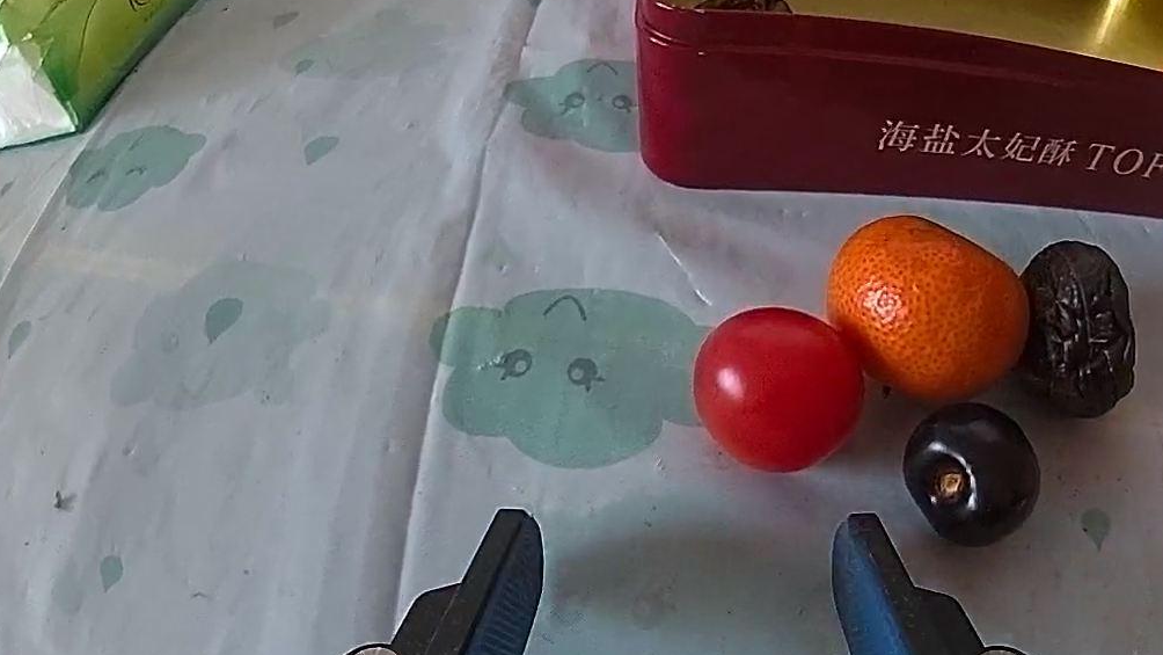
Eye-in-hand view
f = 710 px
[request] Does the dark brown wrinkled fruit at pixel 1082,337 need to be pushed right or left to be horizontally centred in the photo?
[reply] left
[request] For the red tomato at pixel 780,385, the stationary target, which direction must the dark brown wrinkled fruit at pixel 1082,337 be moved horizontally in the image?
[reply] left
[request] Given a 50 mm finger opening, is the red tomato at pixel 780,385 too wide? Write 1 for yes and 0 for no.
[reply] 0
